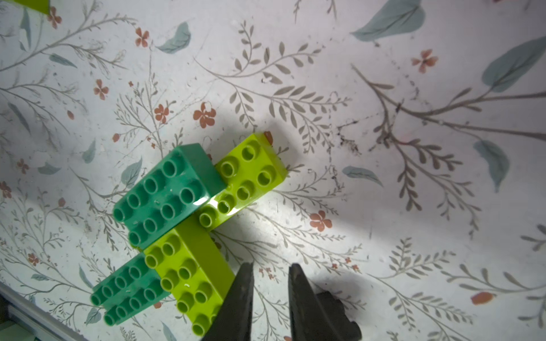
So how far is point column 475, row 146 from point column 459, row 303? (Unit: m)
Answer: The distance is about 0.092 metres.
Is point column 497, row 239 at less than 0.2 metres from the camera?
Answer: Yes
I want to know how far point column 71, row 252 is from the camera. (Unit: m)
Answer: Somewhere near 0.199 metres.
